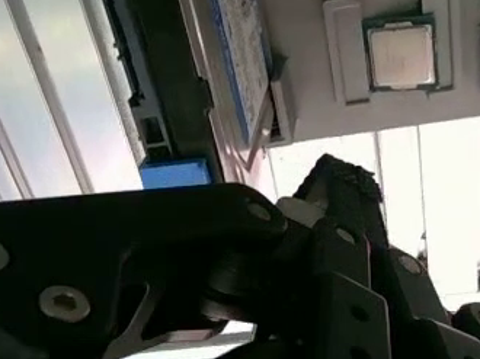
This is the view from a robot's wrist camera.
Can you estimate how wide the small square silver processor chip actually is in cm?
3.2 centimeters
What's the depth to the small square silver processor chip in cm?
28.7 centimeters
